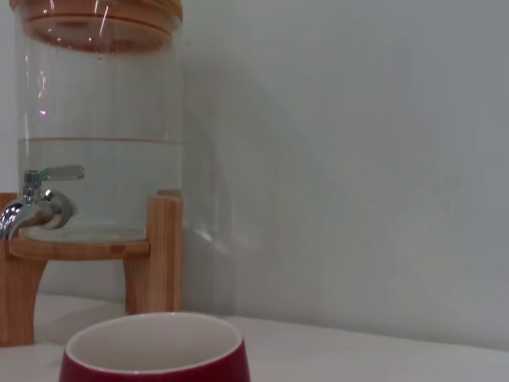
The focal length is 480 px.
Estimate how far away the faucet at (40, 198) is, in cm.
40.6
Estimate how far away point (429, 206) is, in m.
0.476
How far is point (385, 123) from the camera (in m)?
0.483
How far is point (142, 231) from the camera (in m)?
0.432
